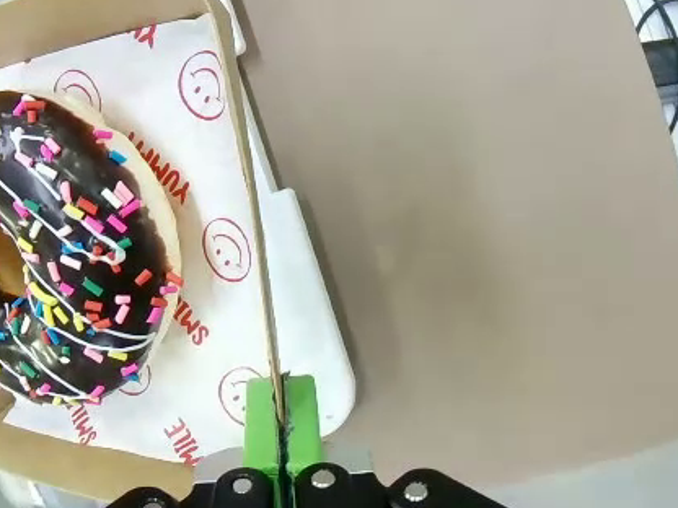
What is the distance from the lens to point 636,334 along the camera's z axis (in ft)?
1.191

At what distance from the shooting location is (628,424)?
37.5cm

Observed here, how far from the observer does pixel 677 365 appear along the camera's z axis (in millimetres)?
358

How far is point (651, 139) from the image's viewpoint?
336mm

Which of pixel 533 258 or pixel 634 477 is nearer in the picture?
pixel 533 258

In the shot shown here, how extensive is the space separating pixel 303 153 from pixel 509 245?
0.503 feet

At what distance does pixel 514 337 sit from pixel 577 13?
216mm

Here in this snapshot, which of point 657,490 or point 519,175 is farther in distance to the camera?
point 657,490

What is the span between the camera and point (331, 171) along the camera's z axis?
0.404 metres

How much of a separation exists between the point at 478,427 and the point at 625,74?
0.260 metres

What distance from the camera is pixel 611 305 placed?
0.364 metres

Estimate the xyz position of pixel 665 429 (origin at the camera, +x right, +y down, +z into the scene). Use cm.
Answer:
(23.7, 12.5, 36.7)

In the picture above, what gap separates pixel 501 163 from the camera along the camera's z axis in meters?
0.369

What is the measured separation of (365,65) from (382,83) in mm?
17

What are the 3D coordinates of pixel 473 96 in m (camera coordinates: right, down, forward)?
(0.088, -0.100, 0.365)

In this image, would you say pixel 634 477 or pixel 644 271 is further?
pixel 634 477

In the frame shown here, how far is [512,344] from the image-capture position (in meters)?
0.390
